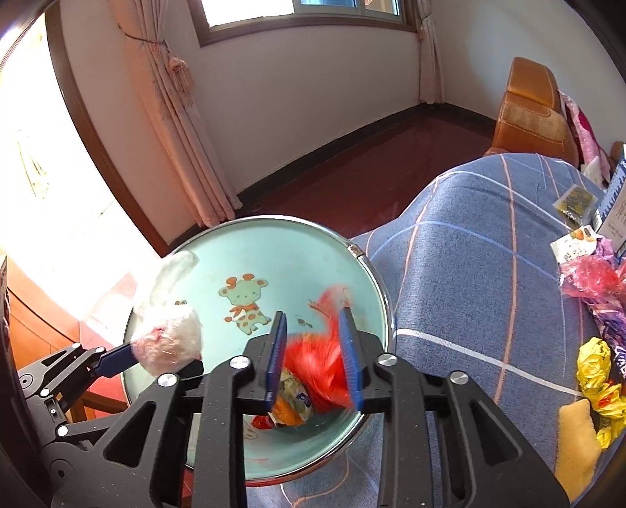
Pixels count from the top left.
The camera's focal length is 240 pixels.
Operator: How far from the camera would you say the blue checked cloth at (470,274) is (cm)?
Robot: Somewhere near 13.7 cm.
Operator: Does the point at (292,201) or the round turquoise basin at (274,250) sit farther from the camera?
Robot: Looks like the point at (292,201).
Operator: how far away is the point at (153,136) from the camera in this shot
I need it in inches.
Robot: 27.2 in from the camera.
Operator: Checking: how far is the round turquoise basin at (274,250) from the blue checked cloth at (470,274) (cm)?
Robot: Close to 17.4 cm.
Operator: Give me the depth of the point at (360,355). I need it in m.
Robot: 0.082 m or so.
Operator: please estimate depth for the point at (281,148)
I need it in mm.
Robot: Its depth is about 1185 mm.
